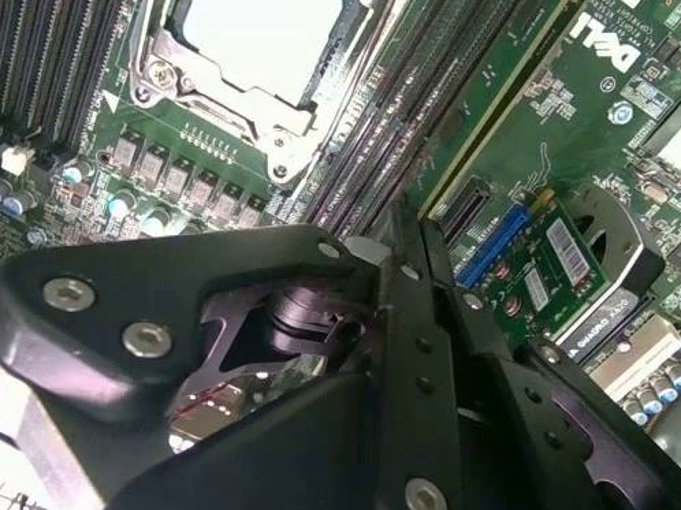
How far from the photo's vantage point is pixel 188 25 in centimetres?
18.1

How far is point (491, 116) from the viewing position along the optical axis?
162 mm

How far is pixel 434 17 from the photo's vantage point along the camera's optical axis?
0.17 m

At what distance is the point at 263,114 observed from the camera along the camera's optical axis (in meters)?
0.19

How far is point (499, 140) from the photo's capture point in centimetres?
19.4

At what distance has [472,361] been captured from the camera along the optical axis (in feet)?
0.35

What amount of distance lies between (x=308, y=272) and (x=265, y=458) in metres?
0.05

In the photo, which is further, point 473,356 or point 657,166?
point 657,166

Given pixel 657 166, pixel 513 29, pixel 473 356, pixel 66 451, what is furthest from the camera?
pixel 657 166

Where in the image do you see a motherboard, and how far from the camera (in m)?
[577, 166], 0.195 m

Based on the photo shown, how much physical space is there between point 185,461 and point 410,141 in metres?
0.15

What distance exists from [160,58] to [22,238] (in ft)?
0.36

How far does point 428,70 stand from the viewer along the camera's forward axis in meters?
0.18

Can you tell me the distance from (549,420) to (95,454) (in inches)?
2.72

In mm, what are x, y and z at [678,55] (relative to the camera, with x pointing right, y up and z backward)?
(112, 66, -172)

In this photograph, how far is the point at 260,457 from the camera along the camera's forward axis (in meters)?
0.07

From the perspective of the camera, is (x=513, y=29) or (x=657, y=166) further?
(x=657, y=166)

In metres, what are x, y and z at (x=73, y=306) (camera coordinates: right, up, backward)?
(-0.035, -0.007, -0.073)
